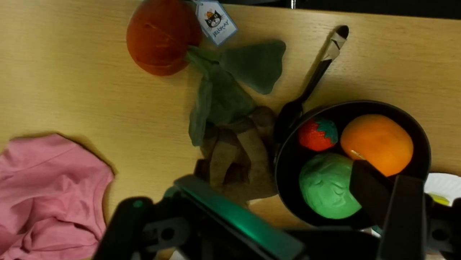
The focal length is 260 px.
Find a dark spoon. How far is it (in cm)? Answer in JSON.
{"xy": [290, 114], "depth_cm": 33.8}
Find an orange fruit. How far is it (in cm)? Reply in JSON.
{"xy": [375, 141], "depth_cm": 27.8}
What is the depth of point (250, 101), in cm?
34.0
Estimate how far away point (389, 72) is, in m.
0.321
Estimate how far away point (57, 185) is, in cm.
38.8
